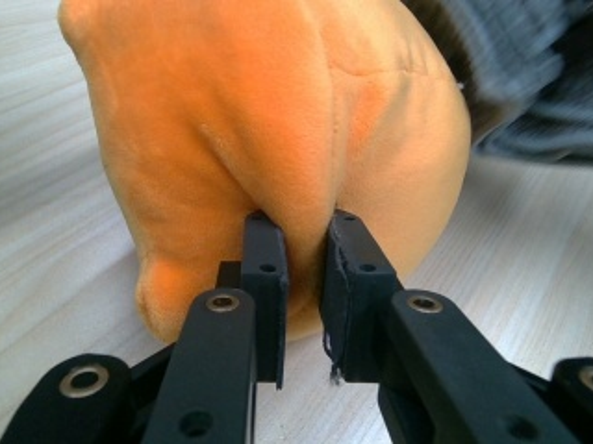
**How far into the scene is point [47, 130], counting from the camera? Measure in centimeters.**
Around 19.5 cm.

**depth of point [573, 235]
Measure in centimeters.**
Close to 24.0 cm.

**Next, the distance between point [204, 224] and point [573, 235]. Measure in centimeters.**
Estimated: 22.8 cm.

**Point [80, 313] to point [345, 39], how far? Measure in centimeters.**
Looks like 13.0 cm.

**Is point [80, 313] or is point [204, 224] the farther one from the camera?**
Point [80, 313].

**Where along the depth axis is point [427, 200], counting from the camera? Measure in centimeters.**
The camera is 13.0 cm from point [427, 200].

**the depth at point [56, 295]? Measure in centimeters.**
Depth: 14.6 cm.

